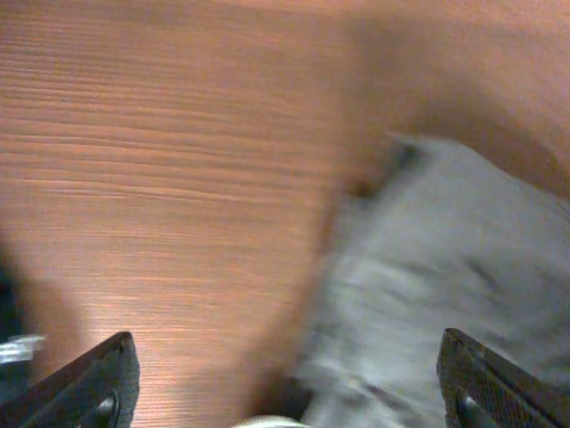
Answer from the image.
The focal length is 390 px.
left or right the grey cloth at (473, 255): Right
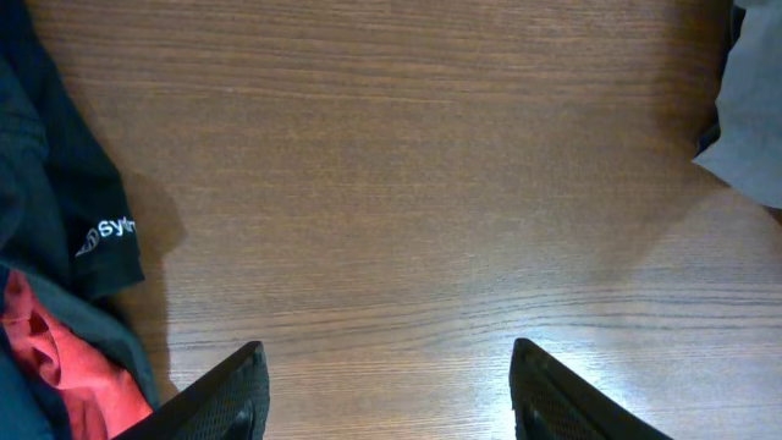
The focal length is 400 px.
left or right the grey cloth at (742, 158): Right
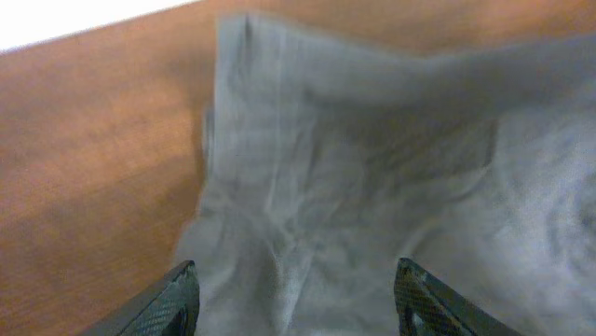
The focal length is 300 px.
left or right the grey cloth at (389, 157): Right
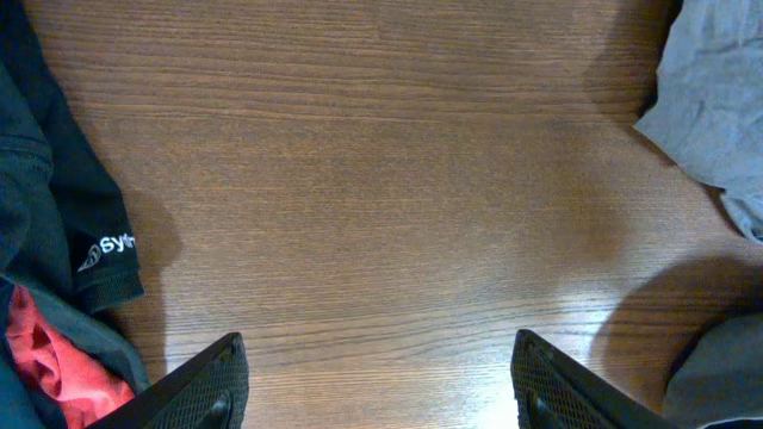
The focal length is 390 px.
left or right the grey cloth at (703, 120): Right
